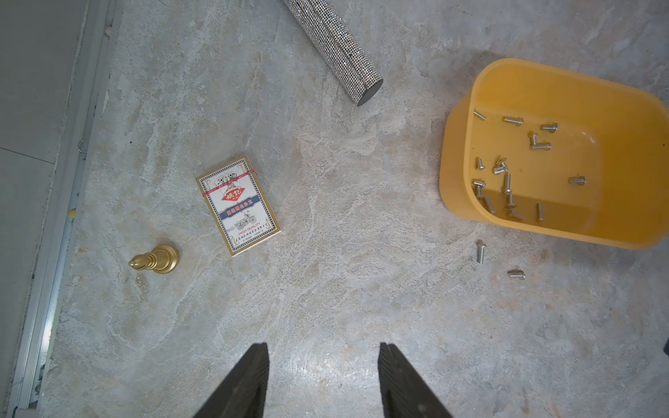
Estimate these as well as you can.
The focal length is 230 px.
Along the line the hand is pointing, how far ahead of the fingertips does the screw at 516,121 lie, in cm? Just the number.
25
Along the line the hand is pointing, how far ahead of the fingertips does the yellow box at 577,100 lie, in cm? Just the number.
23
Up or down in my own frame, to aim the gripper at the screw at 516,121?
up
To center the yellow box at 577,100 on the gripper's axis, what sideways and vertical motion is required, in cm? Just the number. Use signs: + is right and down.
[+29, -8]
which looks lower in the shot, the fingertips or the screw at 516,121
the fingertips
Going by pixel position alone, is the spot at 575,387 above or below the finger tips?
below
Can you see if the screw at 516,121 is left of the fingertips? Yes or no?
no
